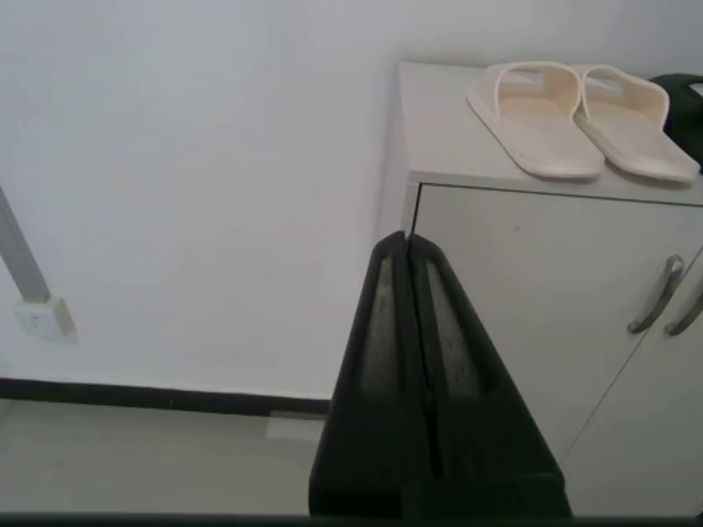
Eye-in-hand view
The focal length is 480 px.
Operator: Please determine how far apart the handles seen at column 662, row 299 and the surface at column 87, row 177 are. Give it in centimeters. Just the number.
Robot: 68.3
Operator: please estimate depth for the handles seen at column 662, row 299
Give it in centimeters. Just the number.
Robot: 38.7
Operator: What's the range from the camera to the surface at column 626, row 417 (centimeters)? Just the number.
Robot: 51.6
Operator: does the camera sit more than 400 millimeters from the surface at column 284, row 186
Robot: Yes
